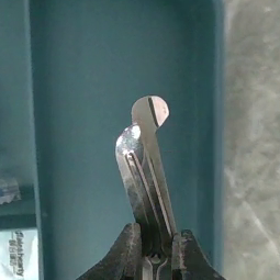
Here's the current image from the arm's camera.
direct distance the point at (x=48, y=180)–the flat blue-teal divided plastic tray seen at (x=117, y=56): 6.4 centimeters
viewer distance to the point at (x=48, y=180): 19.9 centimeters
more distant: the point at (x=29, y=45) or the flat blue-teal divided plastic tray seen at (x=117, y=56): the flat blue-teal divided plastic tray seen at (x=117, y=56)
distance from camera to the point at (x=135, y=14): 20.3 centimeters
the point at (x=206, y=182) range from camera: 20.4 centimeters
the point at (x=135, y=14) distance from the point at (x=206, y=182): 8.4 centimeters
